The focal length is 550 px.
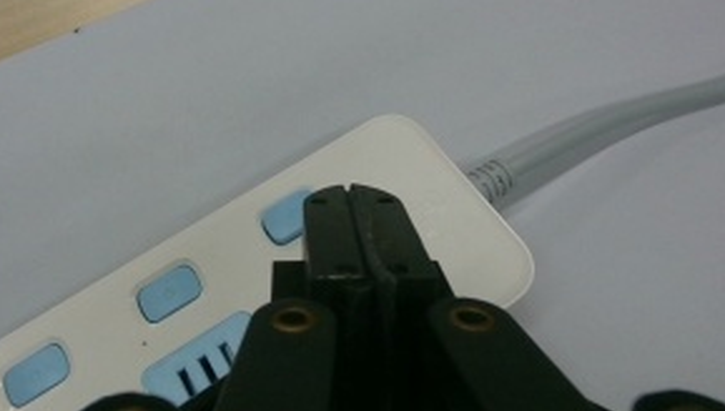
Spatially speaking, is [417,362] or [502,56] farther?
[502,56]

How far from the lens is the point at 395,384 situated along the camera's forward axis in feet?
0.267

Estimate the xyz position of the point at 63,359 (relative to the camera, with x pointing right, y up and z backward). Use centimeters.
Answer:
(-8.3, -4.3, -14.4)

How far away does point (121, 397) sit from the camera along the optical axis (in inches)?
2.34

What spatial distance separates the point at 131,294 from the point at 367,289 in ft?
0.324

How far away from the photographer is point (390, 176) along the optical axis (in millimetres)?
169

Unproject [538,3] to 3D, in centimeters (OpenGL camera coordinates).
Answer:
(7.4, 8.7, -24.0)

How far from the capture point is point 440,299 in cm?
8.3

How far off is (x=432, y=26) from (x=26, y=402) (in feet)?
0.659

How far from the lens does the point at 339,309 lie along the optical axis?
0.266ft

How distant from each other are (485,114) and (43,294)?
17.5 cm

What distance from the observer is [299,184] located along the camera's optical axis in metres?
0.167

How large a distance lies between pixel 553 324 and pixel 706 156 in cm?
8.7

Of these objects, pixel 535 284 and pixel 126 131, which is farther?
pixel 126 131

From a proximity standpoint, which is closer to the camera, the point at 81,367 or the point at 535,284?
the point at 81,367

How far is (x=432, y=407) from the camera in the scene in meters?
0.076

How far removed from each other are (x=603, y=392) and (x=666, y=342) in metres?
0.026

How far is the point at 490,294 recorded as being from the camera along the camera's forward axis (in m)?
0.153

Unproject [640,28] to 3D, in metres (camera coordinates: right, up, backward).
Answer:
(0.113, 0.073, -0.233)

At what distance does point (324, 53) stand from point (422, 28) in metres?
0.043

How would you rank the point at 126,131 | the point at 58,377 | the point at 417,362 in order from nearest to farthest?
the point at 417,362 < the point at 58,377 < the point at 126,131

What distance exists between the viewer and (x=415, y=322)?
8.1 cm

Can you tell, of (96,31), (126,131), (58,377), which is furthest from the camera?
(96,31)
